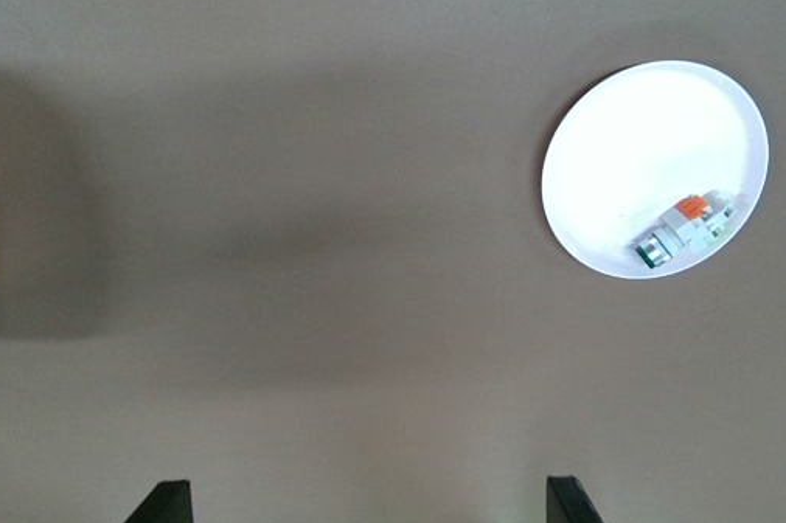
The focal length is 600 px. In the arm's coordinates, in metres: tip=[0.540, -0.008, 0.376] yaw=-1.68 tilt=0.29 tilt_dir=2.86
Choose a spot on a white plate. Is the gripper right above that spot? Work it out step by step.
White plate: at (654, 168)
Spot straight below the gripper: (413, 166)
Error right in the picture ≈ 0.203 m
Error up in the picture ≈ -0.002 m
Picture right, in the arm's axes = (cos(yaw), sin(yaw)) = (cos(-1.68), sin(-1.68)) = (-0.109, -0.994)
Picture up, in the arm's axes = (-sin(yaw), cos(yaw)) = (0.994, -0.109)
Move = error right × picture right + error up × picture up = 0.203 × (-0.109, -0.994) + (-0.002) × (0.994, -0.109) = (-0.024, -0.202) m
Target = tip + move = (0.540, -0.008) + (-0.024, -0.202) = (0.516, -0.210) m
Length of the move = √((-0.024)² + (-0.202)²) = 0.203 m
Lined up (within 0.02 m)? 0.203 ≥ 0.02, so no
